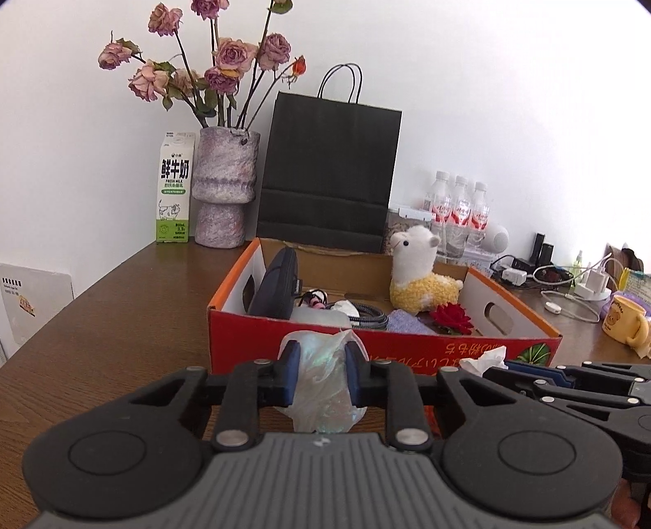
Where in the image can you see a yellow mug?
(624, 318)

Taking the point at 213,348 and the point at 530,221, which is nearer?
the point at 213,348

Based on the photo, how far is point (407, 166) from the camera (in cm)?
70.1

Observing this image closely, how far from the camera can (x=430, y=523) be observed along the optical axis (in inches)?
1.31

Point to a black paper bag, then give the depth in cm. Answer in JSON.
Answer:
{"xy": [329, 174], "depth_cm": 58.0}

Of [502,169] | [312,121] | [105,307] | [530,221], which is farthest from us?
[530,221]

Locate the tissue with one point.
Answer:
[483, 361]

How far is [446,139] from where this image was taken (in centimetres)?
69.1

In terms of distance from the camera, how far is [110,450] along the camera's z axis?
0.143 feet

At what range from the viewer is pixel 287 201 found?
0.583 meters

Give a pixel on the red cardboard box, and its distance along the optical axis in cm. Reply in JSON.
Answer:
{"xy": [382, 351], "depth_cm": 21.8}

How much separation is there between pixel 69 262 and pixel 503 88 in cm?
133.6

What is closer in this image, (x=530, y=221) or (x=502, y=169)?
(x=502, y=169)

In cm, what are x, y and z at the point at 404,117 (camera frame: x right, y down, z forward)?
(19.0, -35.6, 66.4)

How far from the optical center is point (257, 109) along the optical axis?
603mm

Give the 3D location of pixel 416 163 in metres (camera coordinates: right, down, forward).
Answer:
(0.223, -0.249, 0.702)

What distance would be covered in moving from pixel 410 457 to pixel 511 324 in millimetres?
347

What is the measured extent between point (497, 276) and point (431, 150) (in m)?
0.357

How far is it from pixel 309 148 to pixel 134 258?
387 millimetres

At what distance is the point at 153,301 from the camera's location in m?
0.341

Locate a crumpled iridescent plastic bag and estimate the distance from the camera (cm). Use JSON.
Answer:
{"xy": [323, 391], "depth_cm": 12.8}

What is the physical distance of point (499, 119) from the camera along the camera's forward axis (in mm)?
686

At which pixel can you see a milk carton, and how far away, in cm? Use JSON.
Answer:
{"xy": [174, 194], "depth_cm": 56.5}
